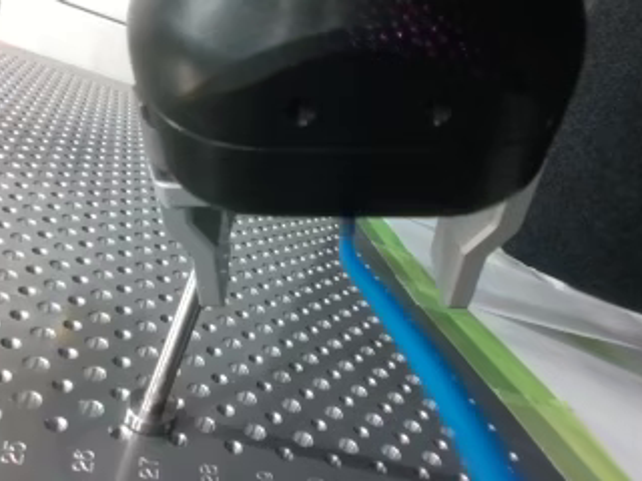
Prompt: Could you estimate how far the spot at (x=115, y=351) is from the camera?
Response: The depth of the spot at (x=115, y=351) is 9.3 in.

Prompt: depth of the spot at (x=618, y=441)
Response: In camera coordinates, the spot at (x=618, y=441) has a depth of 13.7 in.

Prompt: Taking depth into account, what's the distance between the spot at (x=115, y=351) and the spot at (x=43, y=31)?
Response: The real-world distance between the spot at (x=115, y=351) and the spot at (x=43, y=31) is approximately 42.5 in.

Prompt: I'd like the distance from the camera to the spot at (x=43, y=31).
Response: From the viewpoint of this photo, the spot at (x=43, y=31) is 44.3 in away.

